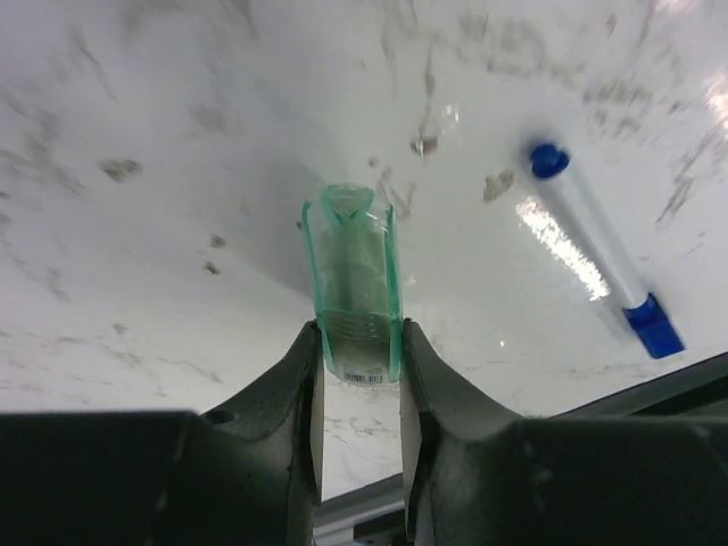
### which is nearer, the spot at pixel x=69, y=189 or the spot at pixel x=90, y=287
spot at pixel x=69, y=189

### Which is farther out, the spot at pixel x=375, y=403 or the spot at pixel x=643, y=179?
spot at pixel x=375, y=403

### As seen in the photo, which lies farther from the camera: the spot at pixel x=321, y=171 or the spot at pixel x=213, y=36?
spot at pixel x=321, y=171

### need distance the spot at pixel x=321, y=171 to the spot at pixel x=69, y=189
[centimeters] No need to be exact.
7

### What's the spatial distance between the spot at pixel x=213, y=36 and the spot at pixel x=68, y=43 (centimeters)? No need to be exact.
3

